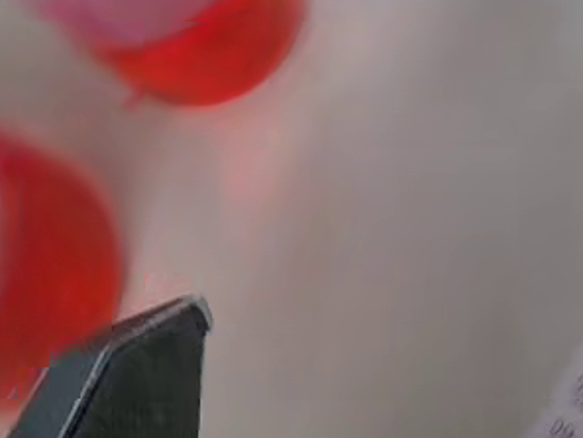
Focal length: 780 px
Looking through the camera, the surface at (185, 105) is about 9.3 inches away.
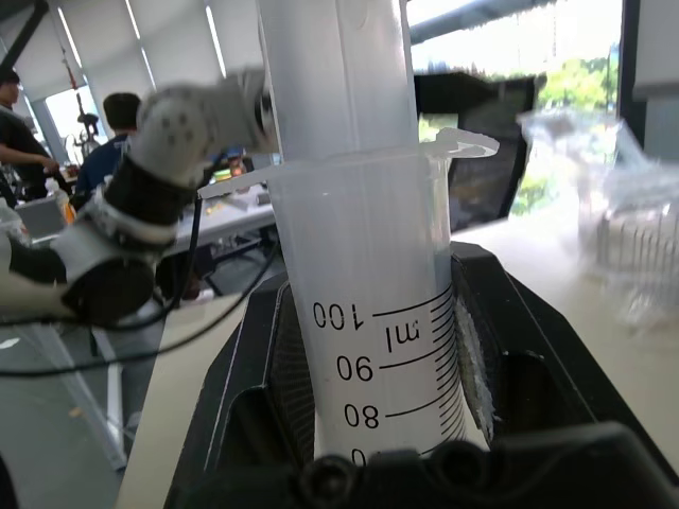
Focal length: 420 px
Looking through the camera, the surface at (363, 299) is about 2.9 inches away.
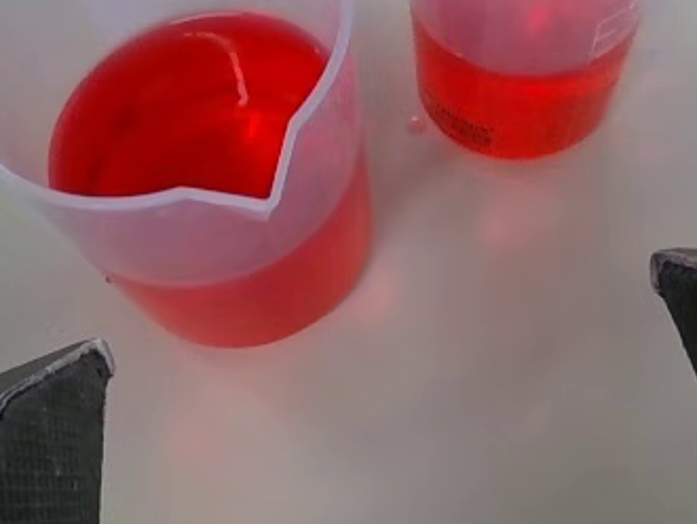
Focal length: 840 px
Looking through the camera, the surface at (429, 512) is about 8.9 inches away.
